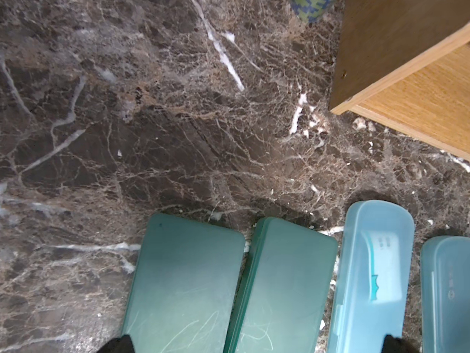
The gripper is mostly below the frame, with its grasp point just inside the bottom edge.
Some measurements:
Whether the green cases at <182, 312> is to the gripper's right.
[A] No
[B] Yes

[A]

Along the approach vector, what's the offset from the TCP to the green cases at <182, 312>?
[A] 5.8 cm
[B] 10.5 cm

[A]

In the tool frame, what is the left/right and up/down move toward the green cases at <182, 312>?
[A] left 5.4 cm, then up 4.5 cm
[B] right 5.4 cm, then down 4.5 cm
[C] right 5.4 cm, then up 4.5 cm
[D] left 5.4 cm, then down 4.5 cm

[D]

